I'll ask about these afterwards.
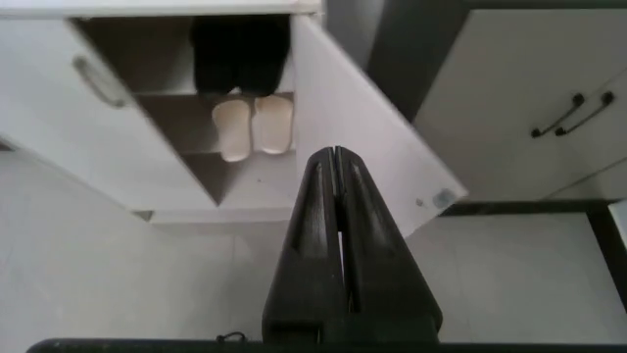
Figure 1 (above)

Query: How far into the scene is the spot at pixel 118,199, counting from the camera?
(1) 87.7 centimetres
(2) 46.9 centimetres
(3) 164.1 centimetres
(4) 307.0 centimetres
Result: 1
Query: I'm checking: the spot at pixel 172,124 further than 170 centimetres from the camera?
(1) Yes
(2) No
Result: 2
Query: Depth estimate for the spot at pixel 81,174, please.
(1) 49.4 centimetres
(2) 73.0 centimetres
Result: 2
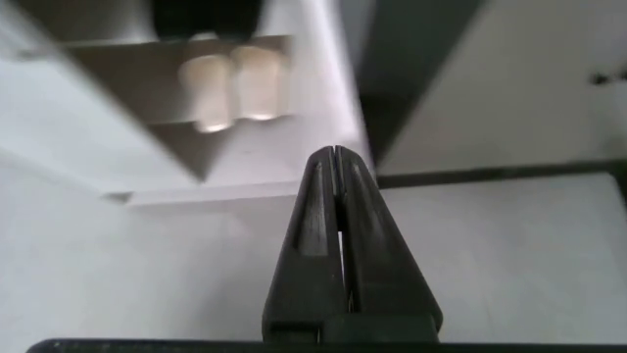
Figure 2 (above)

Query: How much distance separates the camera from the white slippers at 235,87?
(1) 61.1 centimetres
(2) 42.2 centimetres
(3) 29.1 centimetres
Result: 1
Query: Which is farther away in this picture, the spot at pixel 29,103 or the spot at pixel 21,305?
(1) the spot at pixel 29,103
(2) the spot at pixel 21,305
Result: 2
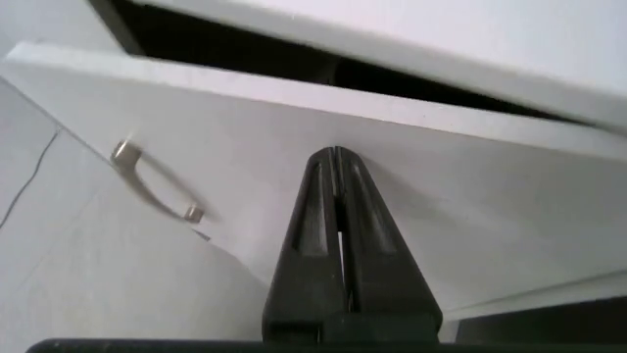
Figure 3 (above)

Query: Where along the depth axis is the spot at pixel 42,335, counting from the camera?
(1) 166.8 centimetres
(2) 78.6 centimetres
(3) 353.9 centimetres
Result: 2
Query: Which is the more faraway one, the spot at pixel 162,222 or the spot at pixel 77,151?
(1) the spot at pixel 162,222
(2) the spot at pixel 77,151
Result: 2
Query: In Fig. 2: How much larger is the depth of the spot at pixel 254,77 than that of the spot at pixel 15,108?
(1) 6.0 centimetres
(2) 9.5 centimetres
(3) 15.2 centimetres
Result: 3
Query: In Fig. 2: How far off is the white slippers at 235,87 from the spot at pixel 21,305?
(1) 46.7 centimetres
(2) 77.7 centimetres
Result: 2
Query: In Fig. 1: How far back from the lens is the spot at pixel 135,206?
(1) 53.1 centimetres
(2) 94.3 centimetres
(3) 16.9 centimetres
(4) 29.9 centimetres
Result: 2
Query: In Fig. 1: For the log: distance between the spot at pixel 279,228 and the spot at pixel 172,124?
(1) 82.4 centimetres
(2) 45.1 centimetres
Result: 2
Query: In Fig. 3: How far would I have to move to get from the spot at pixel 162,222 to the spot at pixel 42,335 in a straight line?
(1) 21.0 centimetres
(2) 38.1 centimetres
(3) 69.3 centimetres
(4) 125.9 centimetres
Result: 2
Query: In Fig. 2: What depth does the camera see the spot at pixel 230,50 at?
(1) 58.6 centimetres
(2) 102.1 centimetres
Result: 1
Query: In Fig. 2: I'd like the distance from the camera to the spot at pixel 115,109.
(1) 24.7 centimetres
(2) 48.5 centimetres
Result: 2
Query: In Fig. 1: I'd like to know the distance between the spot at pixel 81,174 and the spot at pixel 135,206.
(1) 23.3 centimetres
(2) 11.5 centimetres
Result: 1
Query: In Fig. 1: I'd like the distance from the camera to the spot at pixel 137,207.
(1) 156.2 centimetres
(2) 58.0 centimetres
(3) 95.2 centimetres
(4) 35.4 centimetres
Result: 3
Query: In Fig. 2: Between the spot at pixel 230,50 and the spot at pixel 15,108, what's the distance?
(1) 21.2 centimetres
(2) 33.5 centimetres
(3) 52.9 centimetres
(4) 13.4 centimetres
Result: 2
